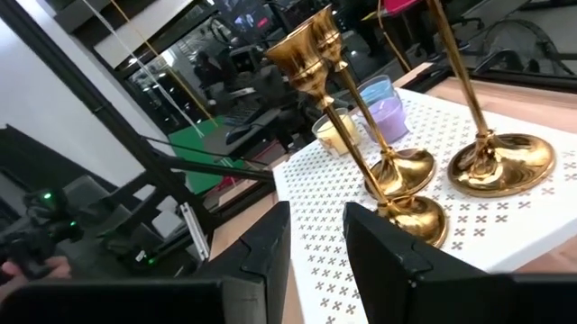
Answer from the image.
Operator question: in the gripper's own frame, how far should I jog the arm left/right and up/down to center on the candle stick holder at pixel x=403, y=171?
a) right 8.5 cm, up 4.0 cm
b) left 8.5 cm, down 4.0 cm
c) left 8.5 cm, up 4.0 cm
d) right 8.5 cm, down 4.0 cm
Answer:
d) right 8.5 cm, down 4.0 cm
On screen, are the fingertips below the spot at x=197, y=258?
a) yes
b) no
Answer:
b) no
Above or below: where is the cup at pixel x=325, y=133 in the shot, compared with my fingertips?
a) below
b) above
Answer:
b) above
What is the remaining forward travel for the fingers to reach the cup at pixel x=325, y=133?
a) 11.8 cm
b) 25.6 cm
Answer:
b) 25.6 cm
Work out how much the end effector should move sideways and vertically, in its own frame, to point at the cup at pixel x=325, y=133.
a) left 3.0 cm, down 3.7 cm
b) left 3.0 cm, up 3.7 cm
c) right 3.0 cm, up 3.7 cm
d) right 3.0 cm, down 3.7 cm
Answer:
d) right 3.0 cm, down 3.7 cm
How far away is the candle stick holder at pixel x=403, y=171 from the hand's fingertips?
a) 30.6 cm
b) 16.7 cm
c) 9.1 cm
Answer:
b) 16.7 cm
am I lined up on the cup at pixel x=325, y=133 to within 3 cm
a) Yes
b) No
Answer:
b) No
